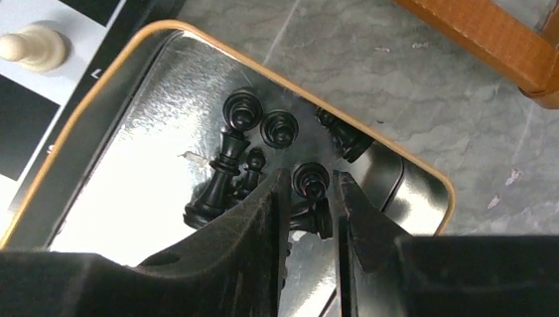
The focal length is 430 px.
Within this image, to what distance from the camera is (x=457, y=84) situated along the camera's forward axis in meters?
0.18

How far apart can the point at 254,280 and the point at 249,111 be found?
85mm

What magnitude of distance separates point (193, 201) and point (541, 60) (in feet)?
0.51

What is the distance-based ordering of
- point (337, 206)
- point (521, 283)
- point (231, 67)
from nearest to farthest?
1. point (521, 283)
2. point (337, 206)
3. point (231, 67)

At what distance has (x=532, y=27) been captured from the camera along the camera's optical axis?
17.9 centimetres

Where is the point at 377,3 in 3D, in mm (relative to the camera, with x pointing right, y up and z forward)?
(41, 65, 174)

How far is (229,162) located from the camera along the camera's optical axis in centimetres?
17.4

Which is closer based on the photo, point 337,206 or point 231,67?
point 337,206

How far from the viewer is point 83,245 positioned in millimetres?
185

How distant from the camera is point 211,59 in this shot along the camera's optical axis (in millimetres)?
172

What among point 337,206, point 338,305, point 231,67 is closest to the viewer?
point 337,206

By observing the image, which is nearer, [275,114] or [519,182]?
[275,114]

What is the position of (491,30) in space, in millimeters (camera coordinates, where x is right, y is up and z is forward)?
(82, 50, 156)

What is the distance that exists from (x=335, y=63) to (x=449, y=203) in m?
0.07

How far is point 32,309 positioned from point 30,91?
14.3cm

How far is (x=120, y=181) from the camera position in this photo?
0.591ft

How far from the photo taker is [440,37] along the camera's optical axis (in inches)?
7.07

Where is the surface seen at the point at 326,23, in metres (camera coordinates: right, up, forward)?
(0.019, 0.056, 0.175)

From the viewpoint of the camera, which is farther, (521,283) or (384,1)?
(384,1)

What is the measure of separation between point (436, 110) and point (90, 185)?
0.485 ft

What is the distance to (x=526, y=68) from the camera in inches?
6.27

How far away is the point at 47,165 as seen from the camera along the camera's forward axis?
0.418ft

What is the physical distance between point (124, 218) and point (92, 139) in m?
0.04
